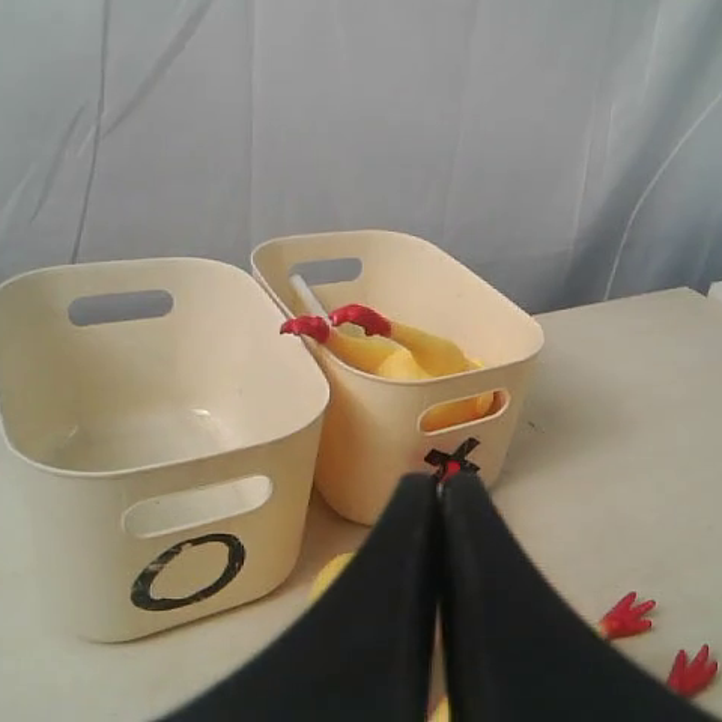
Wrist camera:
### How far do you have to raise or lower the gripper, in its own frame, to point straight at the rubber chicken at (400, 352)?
Go 12.5 centimetres down.

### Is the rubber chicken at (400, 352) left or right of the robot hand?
The answer is left.

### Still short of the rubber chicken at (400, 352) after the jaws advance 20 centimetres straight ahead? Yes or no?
Yes.

